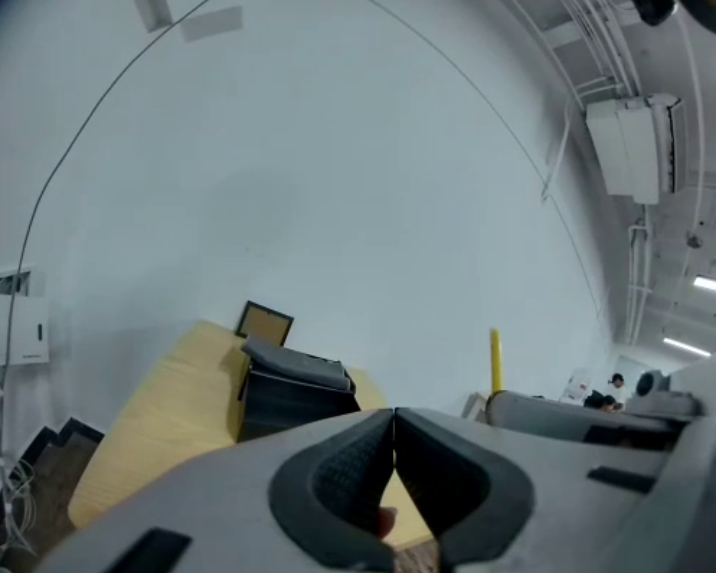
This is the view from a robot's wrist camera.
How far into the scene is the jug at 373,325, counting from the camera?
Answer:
not in this picture
Based on this photo, what's the distance between point 493,141 and point 216,239?
Answer:
approximately 126.6 cm
Of point 579,398 and the box at 294,385, which has the smaller depth?
Answer:
the box at 294,385
